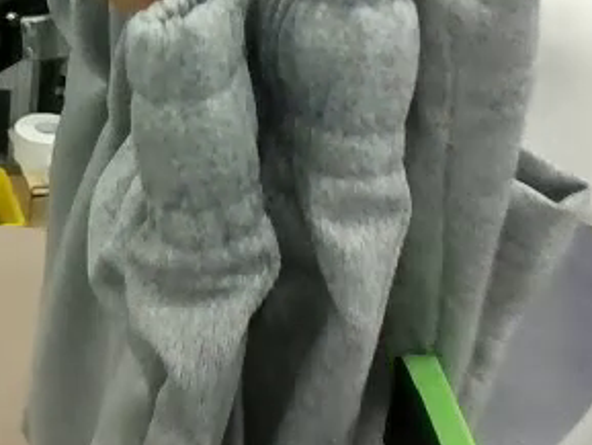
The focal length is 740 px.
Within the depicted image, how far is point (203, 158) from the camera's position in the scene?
0.120 metres

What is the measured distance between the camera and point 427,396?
0.452 ft

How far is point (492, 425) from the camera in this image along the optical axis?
2060mm

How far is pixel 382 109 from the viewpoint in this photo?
0.129m

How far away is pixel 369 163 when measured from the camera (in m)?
0.132

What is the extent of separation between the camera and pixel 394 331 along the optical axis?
15.3cm

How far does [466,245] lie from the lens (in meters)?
0.146

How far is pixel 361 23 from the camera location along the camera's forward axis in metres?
0.124
